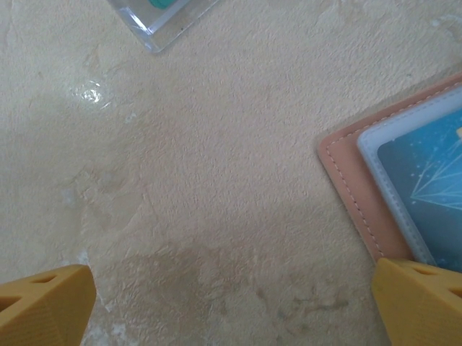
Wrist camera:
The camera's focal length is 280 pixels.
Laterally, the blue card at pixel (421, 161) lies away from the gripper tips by 60 mm right.
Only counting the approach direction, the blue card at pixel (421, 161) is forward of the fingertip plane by 11 mm.
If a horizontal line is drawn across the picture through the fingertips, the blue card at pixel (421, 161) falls above it.
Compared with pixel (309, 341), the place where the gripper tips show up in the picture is higher.
